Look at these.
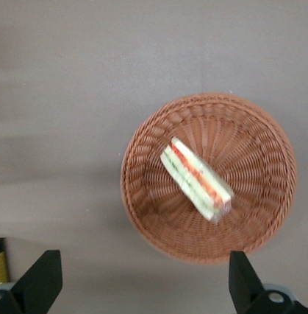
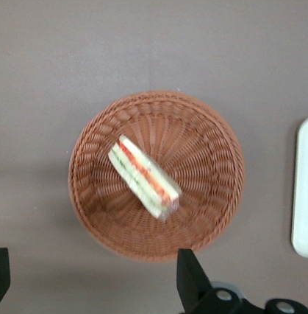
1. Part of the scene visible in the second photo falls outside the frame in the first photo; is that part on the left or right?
right
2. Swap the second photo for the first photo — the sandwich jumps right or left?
right
